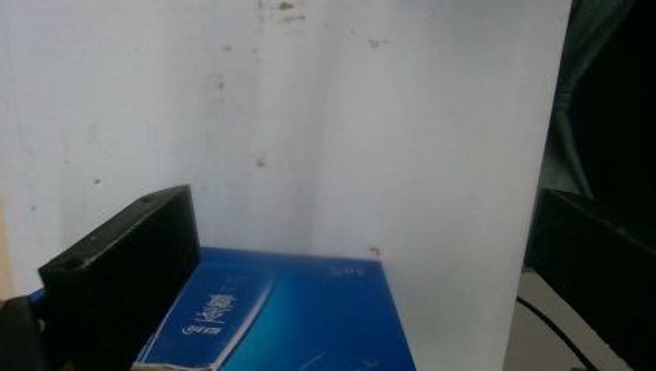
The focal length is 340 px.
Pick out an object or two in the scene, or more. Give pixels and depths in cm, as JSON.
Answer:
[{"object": "blue box", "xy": [287, 314], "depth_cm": 22.1}]

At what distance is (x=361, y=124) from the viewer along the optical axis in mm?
299

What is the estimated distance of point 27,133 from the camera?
0.987 ft

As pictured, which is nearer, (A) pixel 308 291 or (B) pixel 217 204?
(A) pixel 308 291

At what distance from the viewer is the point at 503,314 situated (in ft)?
1.104

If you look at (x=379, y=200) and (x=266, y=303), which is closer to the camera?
(x=266, y=303)

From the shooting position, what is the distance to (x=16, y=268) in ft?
1.073

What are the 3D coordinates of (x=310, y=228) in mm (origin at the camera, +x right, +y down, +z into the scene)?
(-17, 40, 318)

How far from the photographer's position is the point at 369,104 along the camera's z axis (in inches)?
11.62

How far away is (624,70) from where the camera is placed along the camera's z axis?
13.57 inches

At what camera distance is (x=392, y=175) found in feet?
1.010

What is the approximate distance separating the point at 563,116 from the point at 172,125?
43.2 centimetres

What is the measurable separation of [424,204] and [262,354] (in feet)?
0.645

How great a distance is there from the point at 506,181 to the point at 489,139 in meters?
0.043

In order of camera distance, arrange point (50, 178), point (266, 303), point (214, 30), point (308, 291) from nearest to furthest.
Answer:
point (266, 303), point (308, 291), point (214, 30), point (50, 178)

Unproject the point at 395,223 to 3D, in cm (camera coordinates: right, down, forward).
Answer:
(6.3, 3.5, 31.7)

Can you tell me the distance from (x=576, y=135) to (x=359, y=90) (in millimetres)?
282

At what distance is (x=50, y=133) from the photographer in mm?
301
